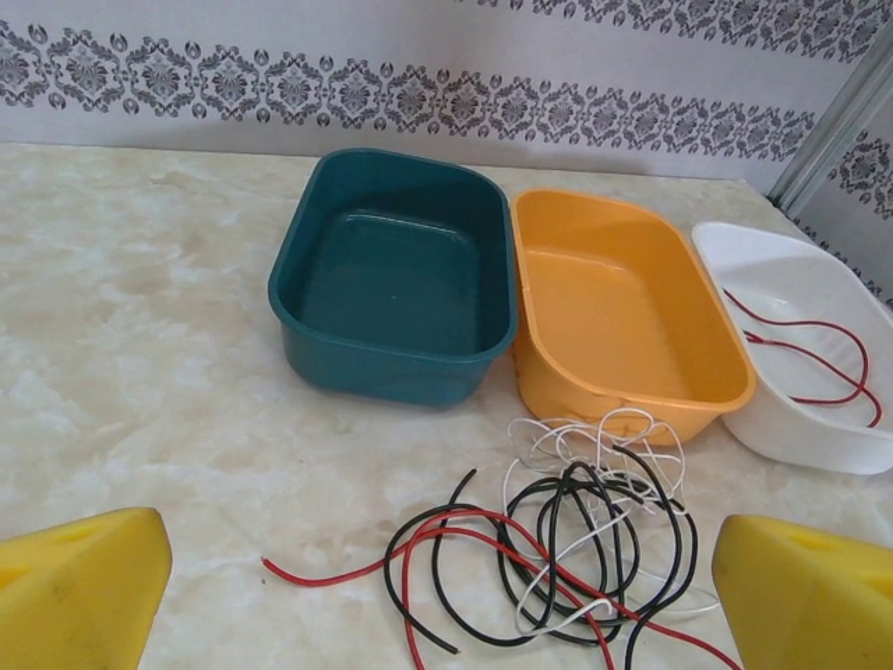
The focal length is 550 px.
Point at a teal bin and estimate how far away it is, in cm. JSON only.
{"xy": [392, 279], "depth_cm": 47.0}
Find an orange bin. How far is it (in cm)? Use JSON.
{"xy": [628, 327], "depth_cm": 48.4}
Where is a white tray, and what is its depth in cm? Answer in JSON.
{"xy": [779, 275], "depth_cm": 55.0}
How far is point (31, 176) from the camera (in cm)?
47.6
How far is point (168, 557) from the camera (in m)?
0.10
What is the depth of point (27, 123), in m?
0.50
